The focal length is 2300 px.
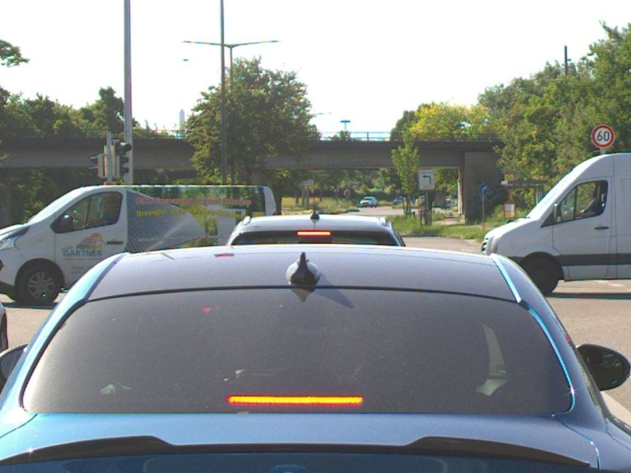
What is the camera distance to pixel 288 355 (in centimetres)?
478

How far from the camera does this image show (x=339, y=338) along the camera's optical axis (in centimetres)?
520

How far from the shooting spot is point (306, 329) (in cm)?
508

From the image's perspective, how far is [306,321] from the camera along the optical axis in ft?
15.6

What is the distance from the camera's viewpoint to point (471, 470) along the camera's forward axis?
4.58m

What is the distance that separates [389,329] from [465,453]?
1.74 feet

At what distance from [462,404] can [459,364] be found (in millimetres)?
185

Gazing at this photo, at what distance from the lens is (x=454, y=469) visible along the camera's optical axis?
454 centimetres

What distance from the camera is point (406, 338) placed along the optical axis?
524cm

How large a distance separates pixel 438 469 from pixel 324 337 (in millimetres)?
637

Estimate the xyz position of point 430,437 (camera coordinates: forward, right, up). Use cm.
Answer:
(487, 25, -43)

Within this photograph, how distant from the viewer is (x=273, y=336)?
4.99 meters

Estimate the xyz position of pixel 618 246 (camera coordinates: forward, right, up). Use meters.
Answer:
(41.52, 5.50, -0.17)

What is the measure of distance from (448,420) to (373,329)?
1.29 ft

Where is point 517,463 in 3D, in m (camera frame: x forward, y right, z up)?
(4.81, 0.42, -0.47)

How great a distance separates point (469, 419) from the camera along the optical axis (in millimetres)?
4830
